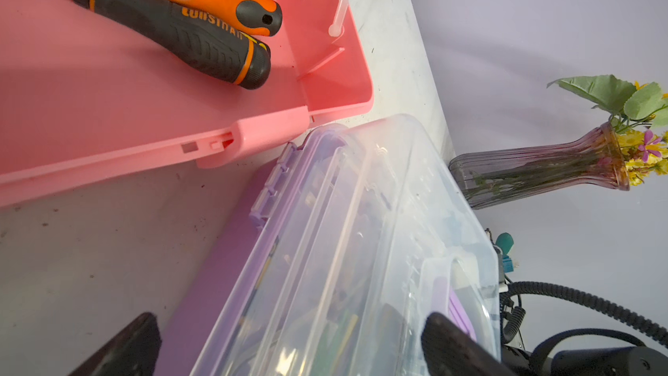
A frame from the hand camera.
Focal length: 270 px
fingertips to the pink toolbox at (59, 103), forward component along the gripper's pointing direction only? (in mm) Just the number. 76
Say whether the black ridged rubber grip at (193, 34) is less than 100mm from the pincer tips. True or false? False
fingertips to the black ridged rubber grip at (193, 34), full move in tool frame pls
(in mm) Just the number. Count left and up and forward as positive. [63, 88, 123]
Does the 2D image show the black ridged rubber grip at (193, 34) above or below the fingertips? Above
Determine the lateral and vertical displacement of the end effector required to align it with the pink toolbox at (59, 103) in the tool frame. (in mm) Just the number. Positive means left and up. [122, 58]
